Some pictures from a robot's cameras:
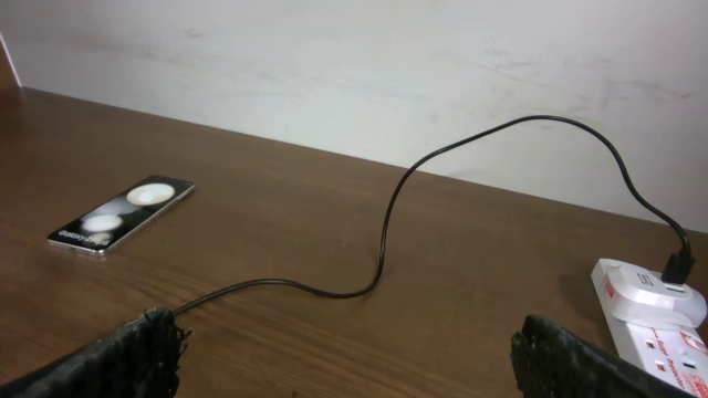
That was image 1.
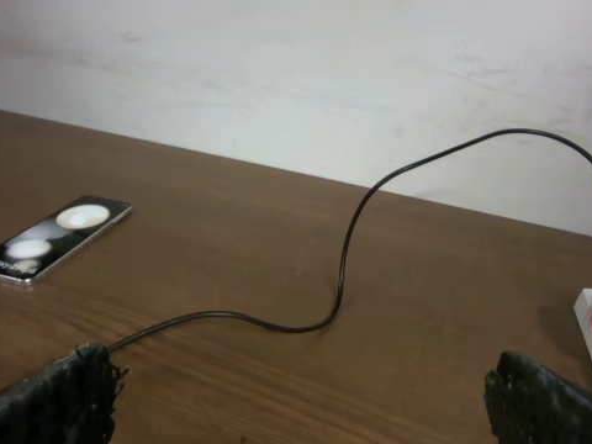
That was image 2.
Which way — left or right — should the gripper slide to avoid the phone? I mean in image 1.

right

